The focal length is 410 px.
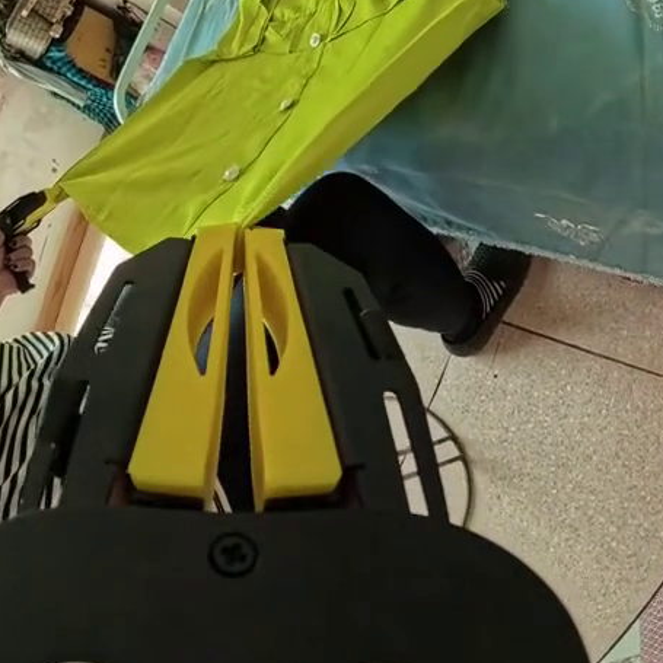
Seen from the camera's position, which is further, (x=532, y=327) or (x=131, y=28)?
(x=131, y=28)

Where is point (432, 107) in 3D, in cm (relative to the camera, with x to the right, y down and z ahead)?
(10.3, -20.2, 34.3)

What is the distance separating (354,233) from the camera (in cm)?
42.4

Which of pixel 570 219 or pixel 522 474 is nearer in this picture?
pixel 570 219

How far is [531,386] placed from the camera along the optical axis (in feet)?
2.36

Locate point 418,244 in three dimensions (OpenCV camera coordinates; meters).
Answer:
(0.108, -0.102, 0.491)

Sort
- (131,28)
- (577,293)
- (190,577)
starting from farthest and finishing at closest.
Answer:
(131,28)
(577,293)
(190,577)

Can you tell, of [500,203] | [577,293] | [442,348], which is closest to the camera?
[500,203]

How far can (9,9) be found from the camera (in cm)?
114.3

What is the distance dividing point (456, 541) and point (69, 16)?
8.190ft

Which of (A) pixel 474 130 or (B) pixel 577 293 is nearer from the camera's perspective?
(A) pixel 474 130

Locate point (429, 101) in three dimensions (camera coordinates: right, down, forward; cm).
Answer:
(10.2, -20.8, 34.4)

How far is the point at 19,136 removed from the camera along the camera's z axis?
1890mm

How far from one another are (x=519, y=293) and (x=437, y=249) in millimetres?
308

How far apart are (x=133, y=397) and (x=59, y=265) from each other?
10.162 feet

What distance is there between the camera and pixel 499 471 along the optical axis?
0.73 meters

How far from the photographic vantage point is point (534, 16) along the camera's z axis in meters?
0.28

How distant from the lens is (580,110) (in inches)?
10.07

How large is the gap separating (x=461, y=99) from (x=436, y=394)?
2.019 ft

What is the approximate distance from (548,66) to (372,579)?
370 mm

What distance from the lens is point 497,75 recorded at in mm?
301

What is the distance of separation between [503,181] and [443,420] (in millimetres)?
562

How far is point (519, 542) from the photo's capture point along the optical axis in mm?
685
